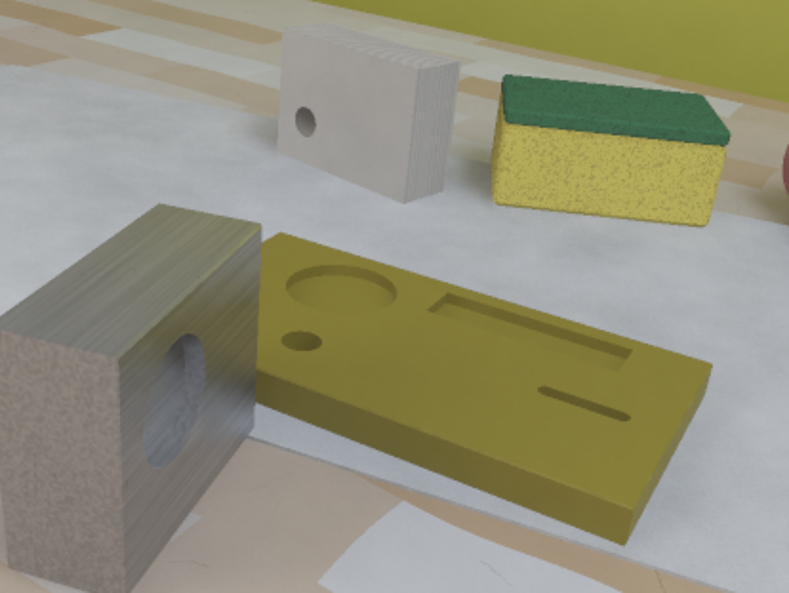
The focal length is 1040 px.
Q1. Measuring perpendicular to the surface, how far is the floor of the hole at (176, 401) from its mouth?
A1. 5mm

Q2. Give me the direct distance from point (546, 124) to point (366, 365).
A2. 167mm

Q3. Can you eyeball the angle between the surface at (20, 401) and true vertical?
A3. 0°

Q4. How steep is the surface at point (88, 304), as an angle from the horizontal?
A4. 0°

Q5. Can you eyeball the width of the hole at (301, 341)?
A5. 11mm

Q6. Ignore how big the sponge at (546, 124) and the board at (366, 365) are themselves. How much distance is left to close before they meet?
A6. 98mm

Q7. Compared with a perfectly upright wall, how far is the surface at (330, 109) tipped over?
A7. 0°

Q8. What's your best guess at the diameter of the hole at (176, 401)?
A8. 28mm

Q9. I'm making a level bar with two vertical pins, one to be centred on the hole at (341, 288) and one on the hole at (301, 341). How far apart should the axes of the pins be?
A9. 36mm

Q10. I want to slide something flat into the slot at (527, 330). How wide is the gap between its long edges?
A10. 15mm

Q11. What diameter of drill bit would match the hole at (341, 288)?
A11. 34mm

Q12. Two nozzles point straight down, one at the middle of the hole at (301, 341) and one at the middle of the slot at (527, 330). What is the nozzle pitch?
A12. 67mm

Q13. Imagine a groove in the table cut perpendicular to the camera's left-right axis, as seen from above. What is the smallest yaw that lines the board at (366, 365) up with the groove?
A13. 65°

